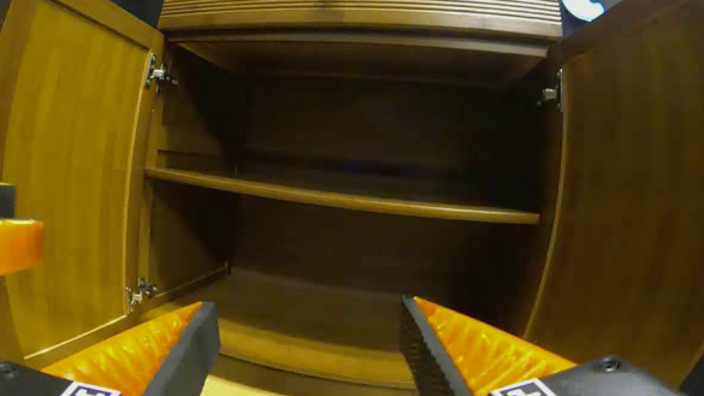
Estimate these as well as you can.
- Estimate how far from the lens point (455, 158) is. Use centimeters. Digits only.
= 74.9
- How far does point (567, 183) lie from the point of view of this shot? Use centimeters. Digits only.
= 38.2
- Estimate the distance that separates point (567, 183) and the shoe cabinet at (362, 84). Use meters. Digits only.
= 0.504
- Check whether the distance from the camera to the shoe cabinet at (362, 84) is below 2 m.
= Yes.
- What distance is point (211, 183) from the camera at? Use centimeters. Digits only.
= 47.4
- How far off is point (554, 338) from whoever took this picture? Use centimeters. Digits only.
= 36.2
